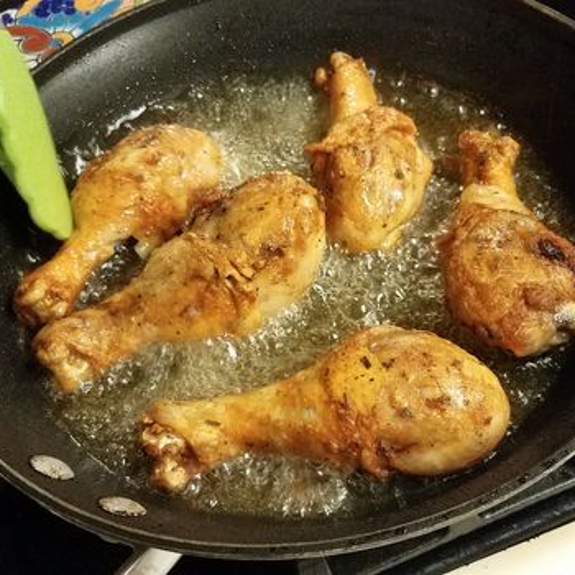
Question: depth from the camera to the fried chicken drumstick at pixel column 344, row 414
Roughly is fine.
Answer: Approx. 426 millimeters

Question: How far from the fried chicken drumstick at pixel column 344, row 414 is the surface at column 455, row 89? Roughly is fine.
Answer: Approx. 189 millimeters

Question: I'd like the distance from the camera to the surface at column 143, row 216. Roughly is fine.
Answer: Approx. 501 millimeters

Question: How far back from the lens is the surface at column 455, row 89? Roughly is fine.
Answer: Approx. 549 millimeters

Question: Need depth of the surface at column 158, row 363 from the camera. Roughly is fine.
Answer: Approx. 474 millimeters

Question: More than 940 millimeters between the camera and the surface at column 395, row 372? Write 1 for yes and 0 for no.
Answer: 0

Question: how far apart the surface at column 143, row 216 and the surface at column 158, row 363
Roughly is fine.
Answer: Approx. 66 millimeters

